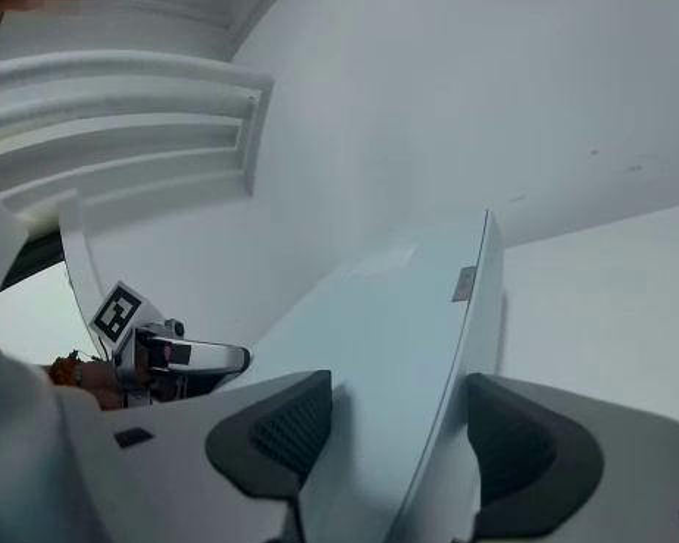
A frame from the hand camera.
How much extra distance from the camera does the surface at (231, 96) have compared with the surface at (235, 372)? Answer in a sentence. The depth of the surface at (231, 96) exceeds that of the surface at (235, 372) by 76 centimetres.
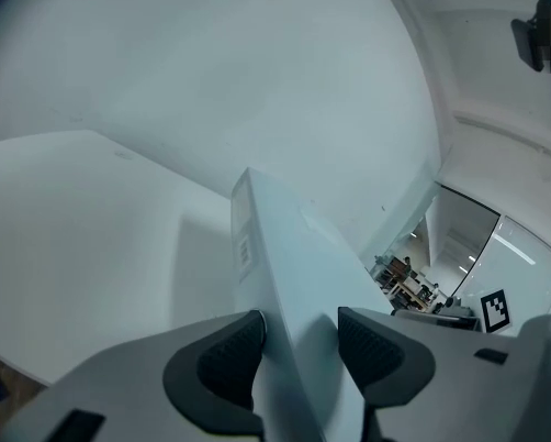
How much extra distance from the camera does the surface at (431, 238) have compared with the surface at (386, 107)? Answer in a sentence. The depth of the surface at (431, 238) exceeds that of the surface at (386, 107) by 208 centimetres.
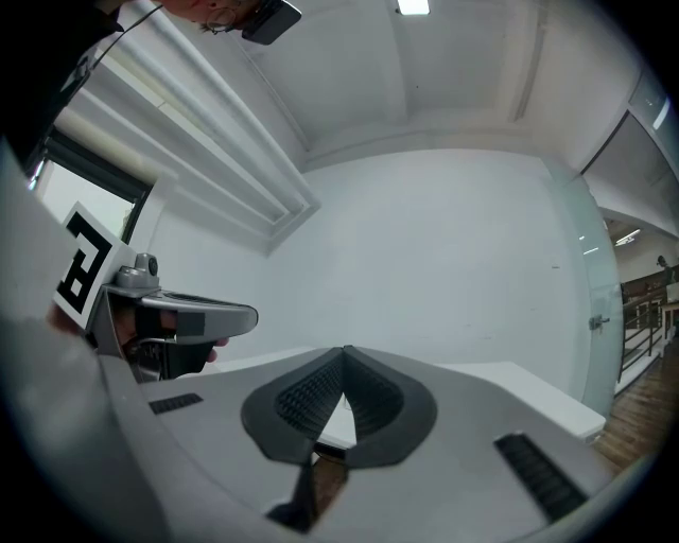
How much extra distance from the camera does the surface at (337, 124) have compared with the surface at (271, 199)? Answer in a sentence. The depth of the surface at (337, 124) exceeds that of the surface at (271, 199) by 31 centimetres.
